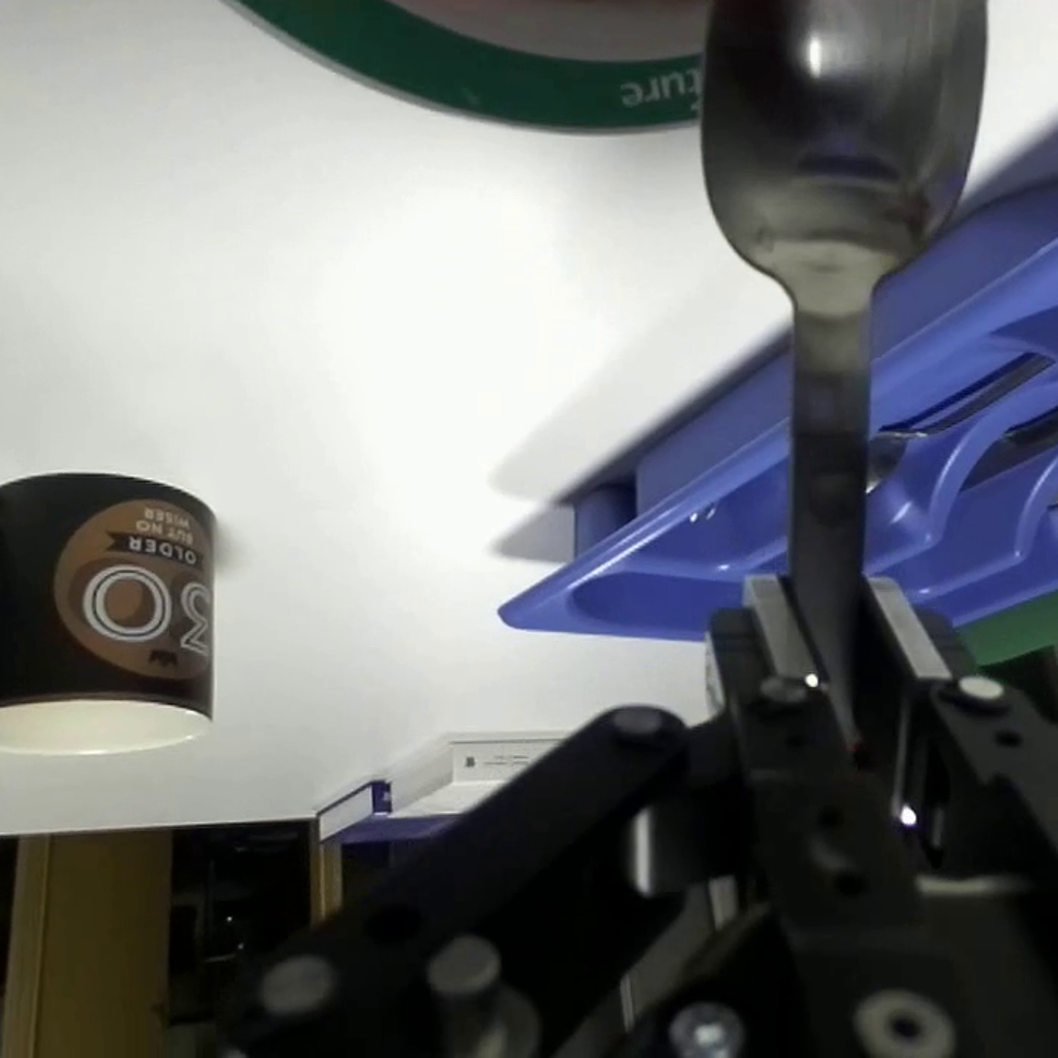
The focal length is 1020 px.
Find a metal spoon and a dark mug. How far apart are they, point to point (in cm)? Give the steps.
Metal spoon: at (845, 69), depth ≈ 13.9 cm
Dark mug: at (80, 667), depth ≈ 35.5 cm
Difference across the image ≈ 24.8 cm
Depth difference = 35.5 - 13.9 = 21.6 cm
Total distance = √(difference across the image² + depth difference²) = √(24.8² + 21.6²) = 32.9 cm
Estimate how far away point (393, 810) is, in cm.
106.1
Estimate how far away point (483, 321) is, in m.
0.33
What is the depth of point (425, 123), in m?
0.25
